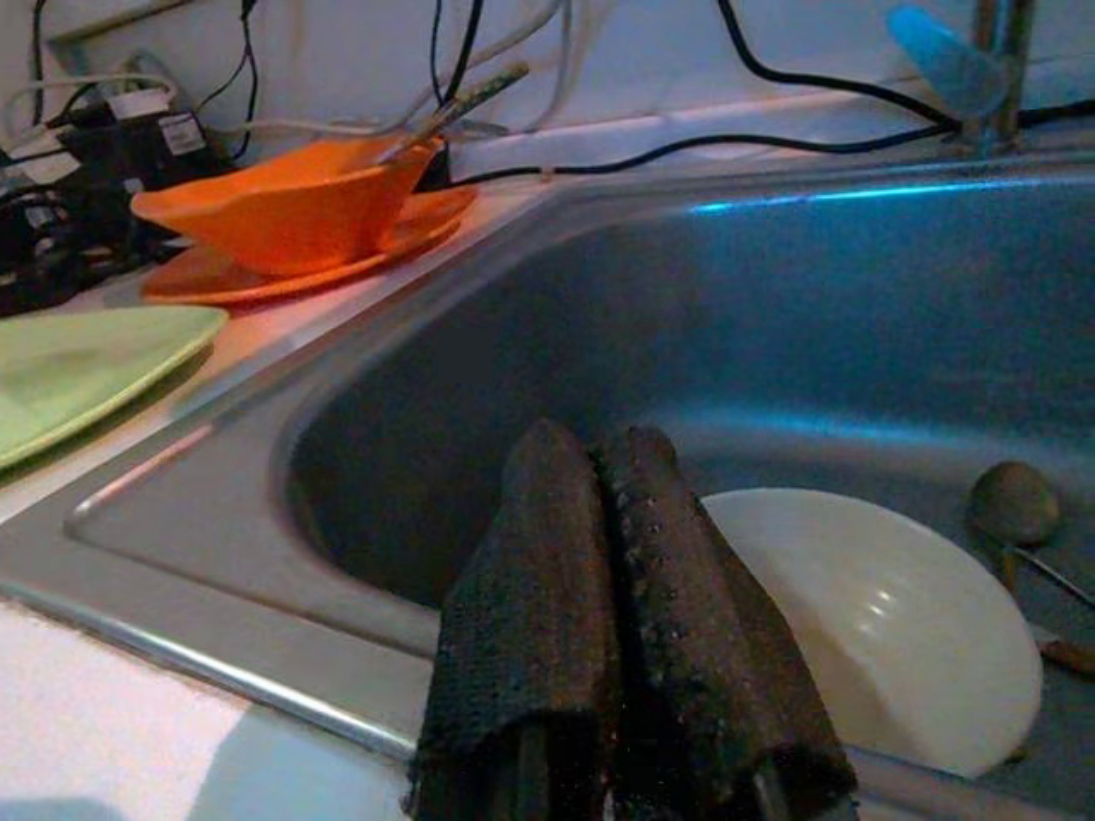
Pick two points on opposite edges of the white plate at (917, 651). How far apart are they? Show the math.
Actual span ~ 12.3 cm
Edges: (824, 493), (987, 770)
Span in the image = sqrt((987 - 824)**2 + (770 - 493)**2) = 321 px
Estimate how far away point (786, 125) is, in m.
0.430
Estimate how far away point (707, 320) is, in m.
0.416
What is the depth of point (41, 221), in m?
0.615
